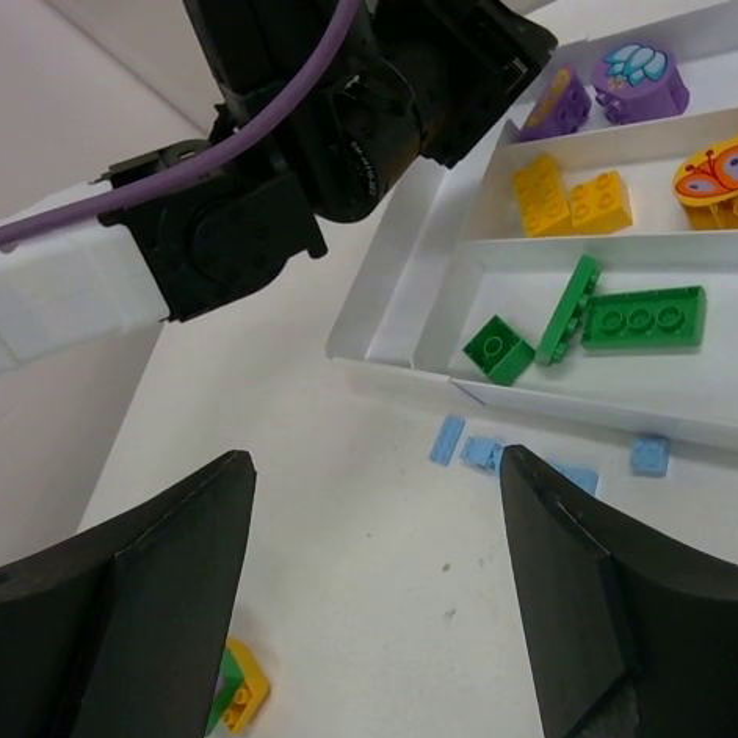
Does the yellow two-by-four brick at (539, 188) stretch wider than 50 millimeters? no
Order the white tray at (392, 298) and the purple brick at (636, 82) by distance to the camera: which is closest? the purple brick
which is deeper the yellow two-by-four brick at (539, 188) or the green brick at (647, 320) the yellow two-by-four brick
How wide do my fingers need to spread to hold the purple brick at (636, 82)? about 51 millimeters
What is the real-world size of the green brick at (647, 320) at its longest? about 66 millimeters
